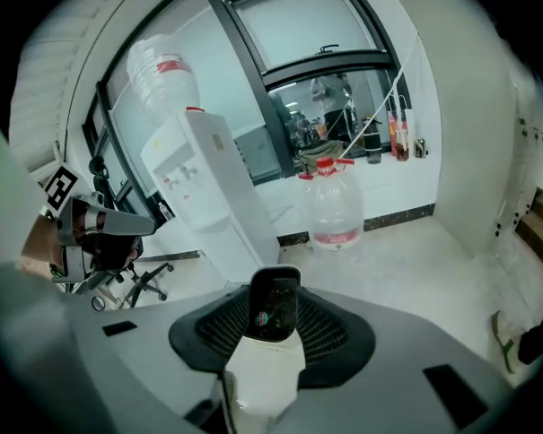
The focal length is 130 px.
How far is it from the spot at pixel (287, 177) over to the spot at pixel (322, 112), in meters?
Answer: They're about 0.583 m apart.
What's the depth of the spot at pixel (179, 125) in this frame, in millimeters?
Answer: Roughly 325 mm.
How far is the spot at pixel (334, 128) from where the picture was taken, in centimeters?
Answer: 91.8 cm or so.
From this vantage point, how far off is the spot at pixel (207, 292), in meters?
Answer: About 0.786 m.
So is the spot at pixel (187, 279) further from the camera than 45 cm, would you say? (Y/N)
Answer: Y
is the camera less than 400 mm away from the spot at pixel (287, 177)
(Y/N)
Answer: N
